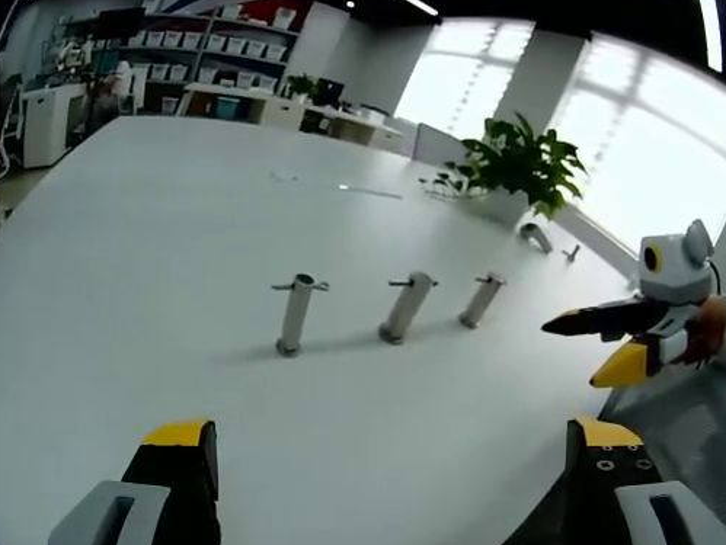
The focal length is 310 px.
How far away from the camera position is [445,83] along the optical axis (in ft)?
10.706

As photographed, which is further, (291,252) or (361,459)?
(291,252)

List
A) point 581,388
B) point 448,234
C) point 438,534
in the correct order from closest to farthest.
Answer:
point 438,534 < point 581,388 < point 448,234

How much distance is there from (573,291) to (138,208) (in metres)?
0.856

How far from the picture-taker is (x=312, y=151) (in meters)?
0.796

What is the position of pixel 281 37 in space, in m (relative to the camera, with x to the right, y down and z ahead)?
(-1.346, -3.692, 3.685)

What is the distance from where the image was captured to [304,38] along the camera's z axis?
388.0 centimetres

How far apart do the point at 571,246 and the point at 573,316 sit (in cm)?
124.9

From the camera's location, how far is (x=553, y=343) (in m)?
0.366

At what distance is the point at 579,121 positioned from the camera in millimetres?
1939

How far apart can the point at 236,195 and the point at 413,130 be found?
377.2 centimetres

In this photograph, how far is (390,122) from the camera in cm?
402.0

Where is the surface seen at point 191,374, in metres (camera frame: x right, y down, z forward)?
(-0.114, 0.064, 0.173)

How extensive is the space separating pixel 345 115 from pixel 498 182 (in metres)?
2.721

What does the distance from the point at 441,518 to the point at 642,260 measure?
0.288m

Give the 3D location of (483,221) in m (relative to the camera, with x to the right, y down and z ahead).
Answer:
(0.335, -0.146, 0.811)

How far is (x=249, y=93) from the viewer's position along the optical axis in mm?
2446

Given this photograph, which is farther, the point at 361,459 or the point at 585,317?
the point at 585,317

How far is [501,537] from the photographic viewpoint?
13.0 cm

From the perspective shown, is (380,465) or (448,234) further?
(448,234)

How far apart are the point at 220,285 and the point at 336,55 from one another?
18.351 ft

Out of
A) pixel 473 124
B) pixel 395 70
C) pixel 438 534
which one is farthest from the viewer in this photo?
pixel 395 70

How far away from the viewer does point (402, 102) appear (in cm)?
390.7
